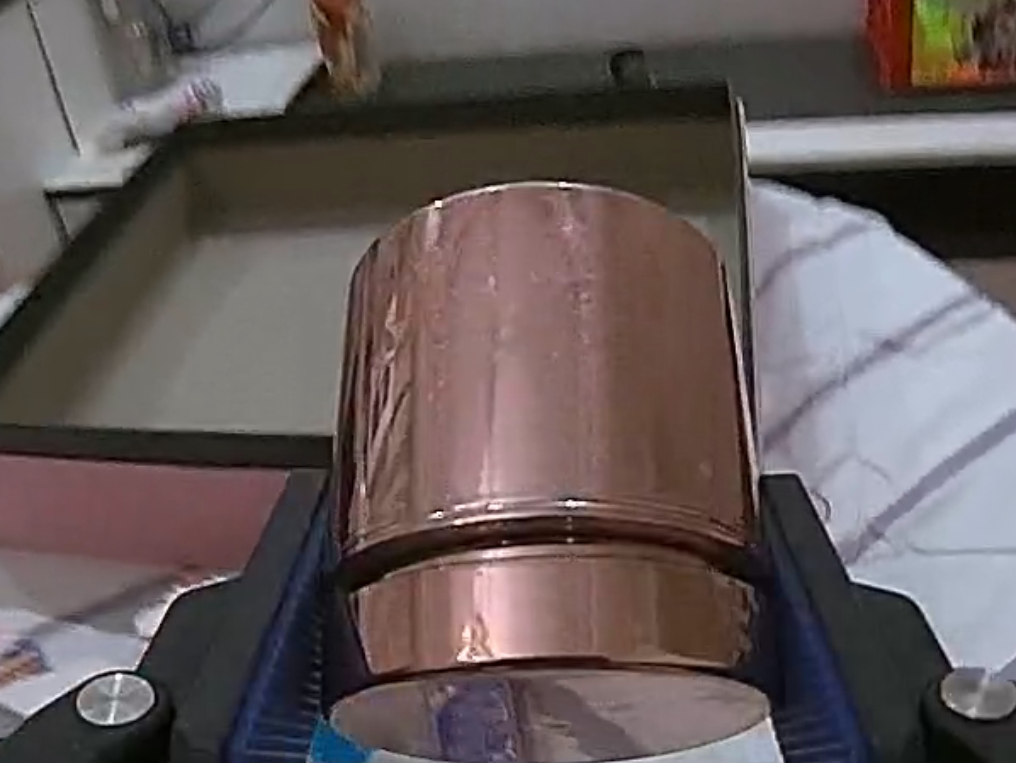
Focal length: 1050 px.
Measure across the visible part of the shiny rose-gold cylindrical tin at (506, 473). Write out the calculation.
Real size ≈ 4.1 cm
Opposite edges: (337, 473), (751, 473)
Size in the image = 751 - 337 = 414 px
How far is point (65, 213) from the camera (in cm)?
131.8
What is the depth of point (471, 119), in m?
0.487
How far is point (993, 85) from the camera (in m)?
1.241
